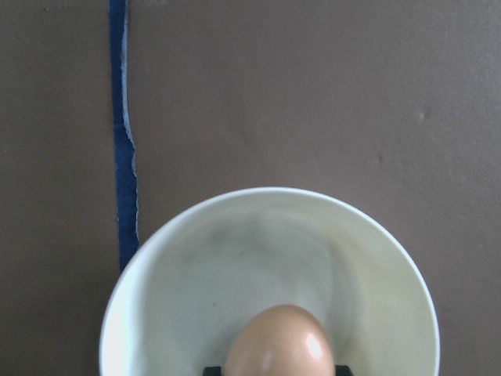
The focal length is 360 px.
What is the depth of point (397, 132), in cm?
17.2
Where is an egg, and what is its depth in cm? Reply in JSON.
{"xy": [274, 341], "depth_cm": 15.0}
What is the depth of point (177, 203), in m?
0.171
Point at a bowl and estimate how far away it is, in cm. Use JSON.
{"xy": [165, 259], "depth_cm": 16.0}
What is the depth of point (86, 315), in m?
0.171
